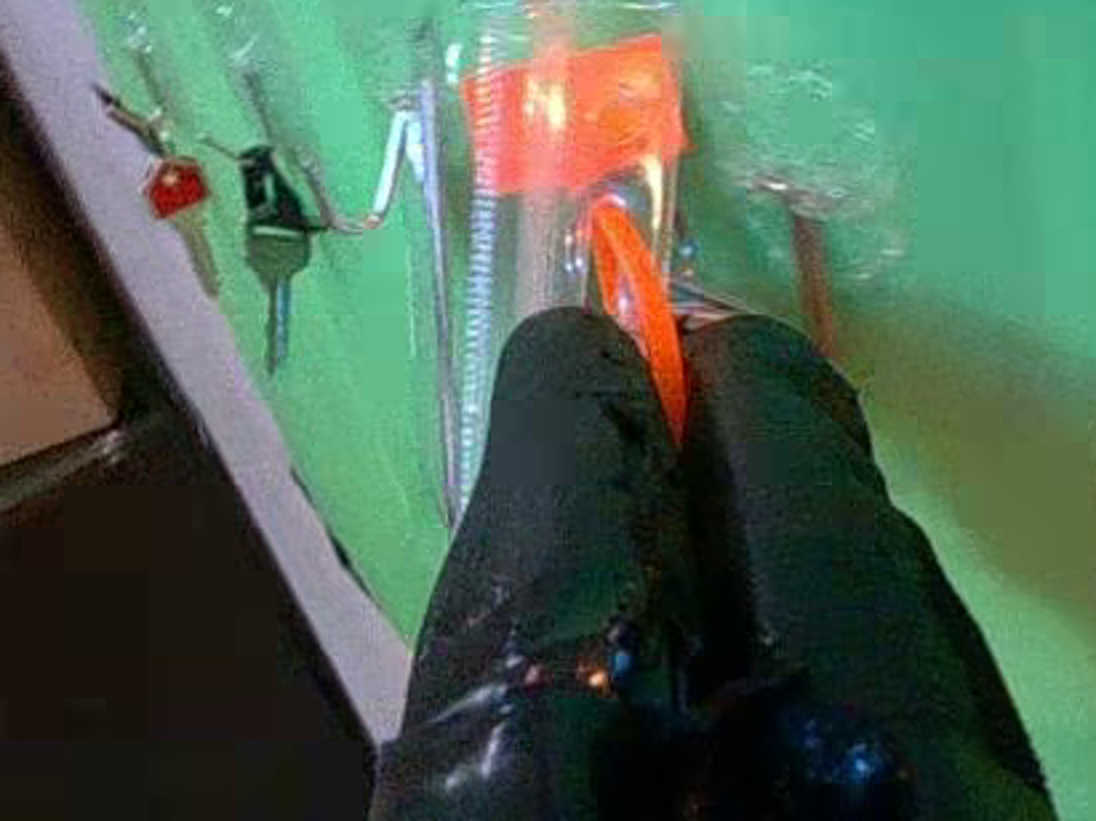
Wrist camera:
For a two-finger grasp, how wide is the orange tag @ (x=561, y=123)? 0.5 in
How much does the orange tag @ (x=561, y=123) measure along its longest side? 0.9 in
From where this photo was taken, how far away is the orange strap @ (x=620, y=251)? 4.5 in
